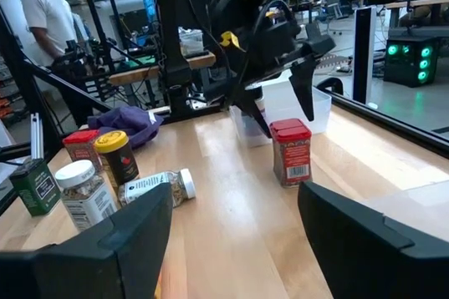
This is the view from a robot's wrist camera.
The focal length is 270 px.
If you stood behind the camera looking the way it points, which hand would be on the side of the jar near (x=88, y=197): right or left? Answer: left
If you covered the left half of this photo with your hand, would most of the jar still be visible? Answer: no
